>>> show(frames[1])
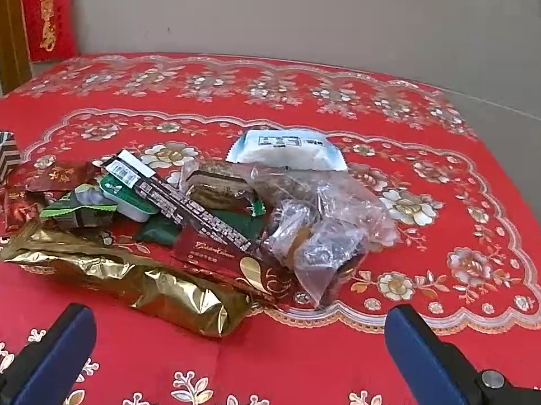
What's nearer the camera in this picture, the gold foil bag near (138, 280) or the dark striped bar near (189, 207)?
gold foil bag
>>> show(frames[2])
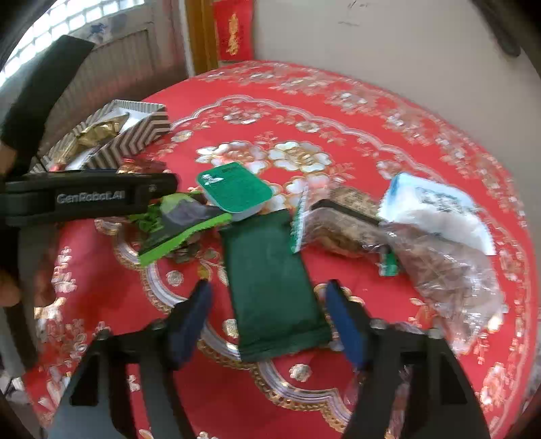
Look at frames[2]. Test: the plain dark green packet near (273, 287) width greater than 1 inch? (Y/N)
Y
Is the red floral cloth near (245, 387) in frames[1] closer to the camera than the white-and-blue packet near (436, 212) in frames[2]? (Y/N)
N
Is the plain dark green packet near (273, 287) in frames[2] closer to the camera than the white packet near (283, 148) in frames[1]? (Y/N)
Y
